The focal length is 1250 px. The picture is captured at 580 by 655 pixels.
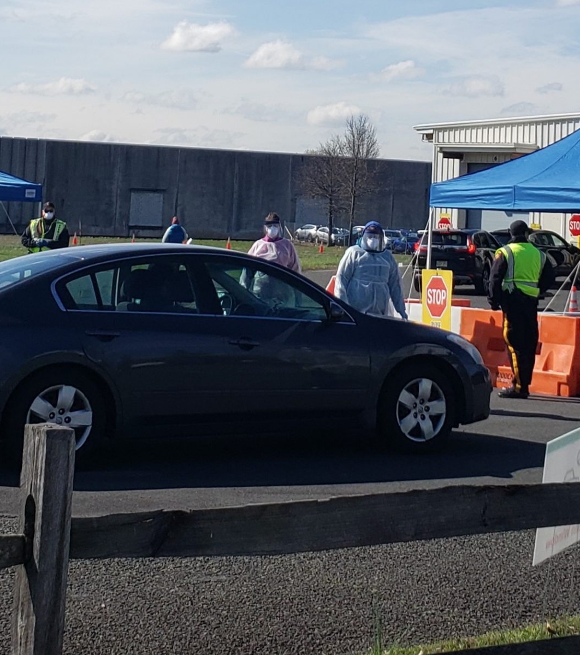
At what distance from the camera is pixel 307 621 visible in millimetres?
5789

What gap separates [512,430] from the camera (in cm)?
1134

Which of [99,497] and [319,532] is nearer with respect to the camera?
[319,532]

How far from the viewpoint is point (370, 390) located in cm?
979

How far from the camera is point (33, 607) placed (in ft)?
10.1

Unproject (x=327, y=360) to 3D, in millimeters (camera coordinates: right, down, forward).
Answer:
(288, 255, 9611)

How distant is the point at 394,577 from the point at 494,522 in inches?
112

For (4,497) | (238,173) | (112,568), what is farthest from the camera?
(238,173)

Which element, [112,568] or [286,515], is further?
[112,568]

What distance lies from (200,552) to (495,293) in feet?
34.1

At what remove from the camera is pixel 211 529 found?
332 cm

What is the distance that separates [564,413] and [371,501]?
9403 millimetres

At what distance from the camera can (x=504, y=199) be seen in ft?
53.1

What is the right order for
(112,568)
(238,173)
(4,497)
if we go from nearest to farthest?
(112,568) < (4,497) < (238,173)

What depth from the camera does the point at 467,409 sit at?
10.1 metres

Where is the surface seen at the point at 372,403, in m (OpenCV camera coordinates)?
(0.65, 0.60, 9.82)

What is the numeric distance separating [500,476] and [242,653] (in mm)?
4098

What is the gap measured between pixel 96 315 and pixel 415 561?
3268 mm

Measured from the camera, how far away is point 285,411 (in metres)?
9.51

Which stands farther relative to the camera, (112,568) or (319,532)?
(112,568)

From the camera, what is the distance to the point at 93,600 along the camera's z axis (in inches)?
235

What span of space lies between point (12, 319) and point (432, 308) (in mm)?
8949

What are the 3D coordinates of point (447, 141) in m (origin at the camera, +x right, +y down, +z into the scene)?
(5.48, -6.49, 43.36)
